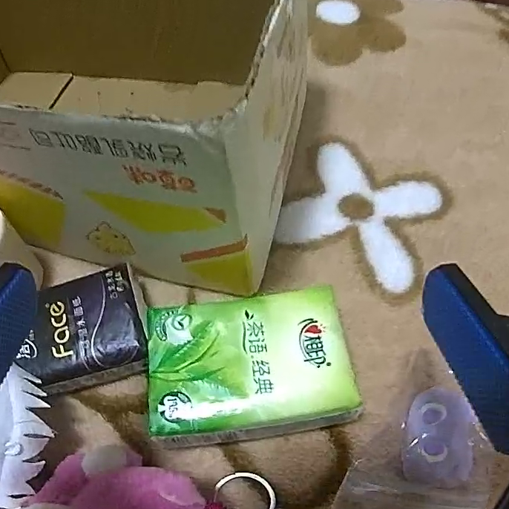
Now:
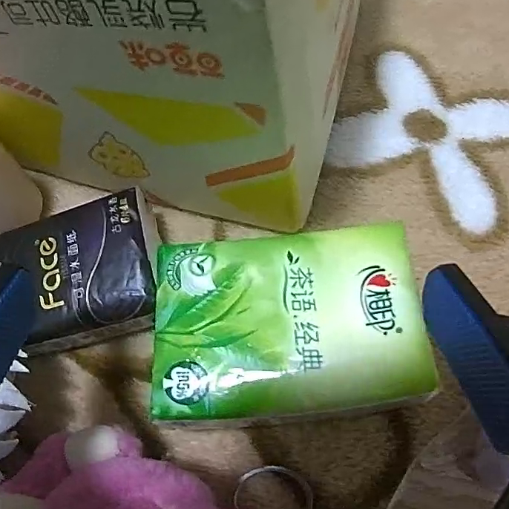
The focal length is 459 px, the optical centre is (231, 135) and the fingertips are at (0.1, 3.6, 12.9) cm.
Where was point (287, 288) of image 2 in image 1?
[245, 337]
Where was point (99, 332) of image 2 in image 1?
[100, 375]
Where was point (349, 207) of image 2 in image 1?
[292, 275]
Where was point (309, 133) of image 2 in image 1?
[258, 226]
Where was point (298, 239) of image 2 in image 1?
[253, 301]
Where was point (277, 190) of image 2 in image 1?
[236, 265]
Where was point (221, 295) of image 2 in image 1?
[197, 343]
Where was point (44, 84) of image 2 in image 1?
[54, 185]
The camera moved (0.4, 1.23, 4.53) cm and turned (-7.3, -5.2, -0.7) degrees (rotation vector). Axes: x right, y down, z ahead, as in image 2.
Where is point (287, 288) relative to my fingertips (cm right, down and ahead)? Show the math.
Same point in image 1: (245, 337)
Lens distortion: too large to triangulate
Depth ≈ 11.4 cm
Right of the camera ≈ 1.5 cm
Down from the camera ≈ 4.0 cm
From the fingertips = (right, down, depth) − fingertips = (1.5, 4.0, 11.4) − (0.1, 3.6, 12.9) = (1.4, 0.4, -1.5) cm
Between the fingers? yes
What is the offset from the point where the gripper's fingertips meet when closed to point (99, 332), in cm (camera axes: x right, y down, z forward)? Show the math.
Same point in image 1: (100, 375)
Lens distortion: too large to triangulate
Depth ≈ 13.5 cm
Right of the camera ≈ -4.3 cm
Down from the camera ≈ 6.4 cm
From the fingertips = (right, down, depth) − fingertips = (-4.3, 6.4, 13.5) − (0.1, 3.6, 12.9) = (-4.4, 2.8, 0.6) cm
Between the fingers? no
